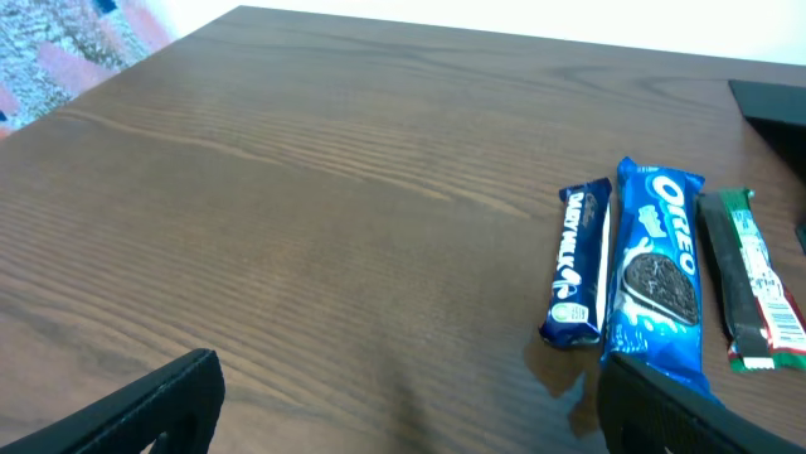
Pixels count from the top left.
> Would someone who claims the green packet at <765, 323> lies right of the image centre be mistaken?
No
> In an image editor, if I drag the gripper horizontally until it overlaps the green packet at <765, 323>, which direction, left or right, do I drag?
Right
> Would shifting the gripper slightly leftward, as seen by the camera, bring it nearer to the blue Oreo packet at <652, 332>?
No
